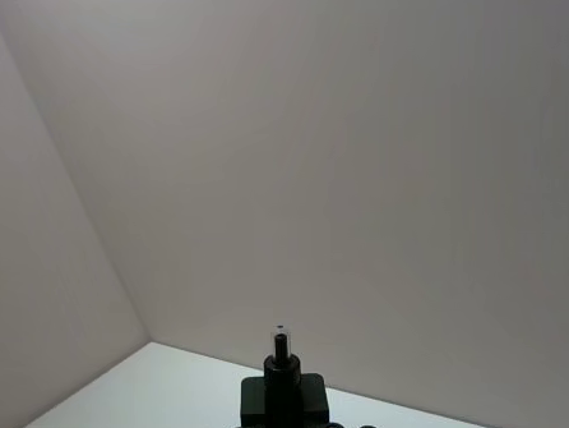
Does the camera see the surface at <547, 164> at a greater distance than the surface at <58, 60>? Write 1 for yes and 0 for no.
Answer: 0
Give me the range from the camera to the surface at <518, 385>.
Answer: 45.9 centimeters
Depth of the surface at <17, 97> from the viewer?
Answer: 81.8 centimeters
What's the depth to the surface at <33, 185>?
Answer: 83.6 centimeters
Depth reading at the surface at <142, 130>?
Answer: 68.9 centimeters
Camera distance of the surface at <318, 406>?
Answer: 14.5 centimeters
